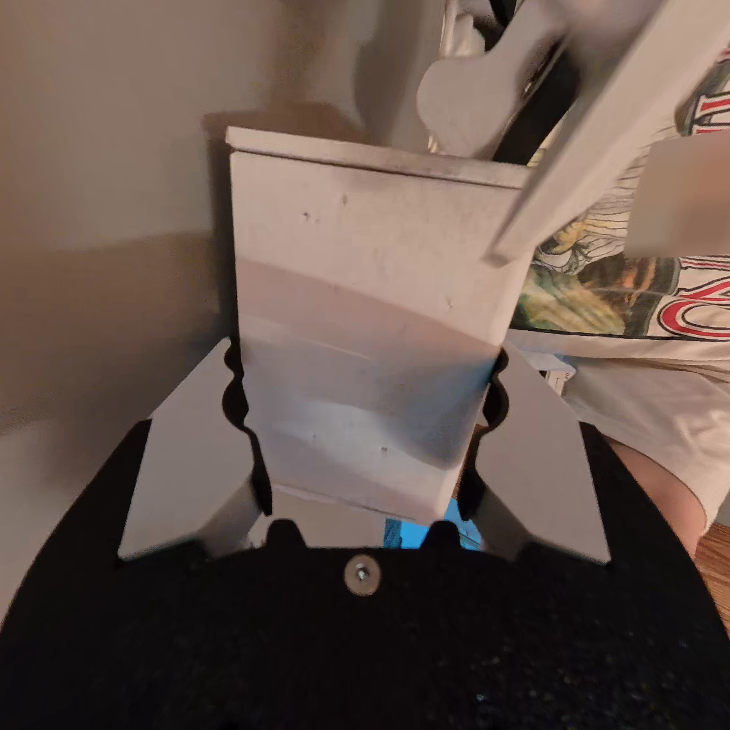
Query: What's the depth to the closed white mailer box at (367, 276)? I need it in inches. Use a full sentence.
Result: The distance between the lens and the closed white mailer box at (367, 276) is 3.9 in.
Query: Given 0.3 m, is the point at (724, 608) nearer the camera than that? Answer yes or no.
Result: No
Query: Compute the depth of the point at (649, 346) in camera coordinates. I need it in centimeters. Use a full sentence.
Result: Along the camera's viewing axis, the point at (649, 346) is 35.1 cm out.
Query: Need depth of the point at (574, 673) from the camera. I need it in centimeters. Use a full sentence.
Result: From the lens, the point at (574, 673) is about 4.1 cm away.
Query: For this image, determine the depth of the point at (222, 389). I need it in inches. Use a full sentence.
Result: The point at (222, 389) lies at roughly 3.8 in from the camera.
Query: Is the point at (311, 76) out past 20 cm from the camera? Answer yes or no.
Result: No
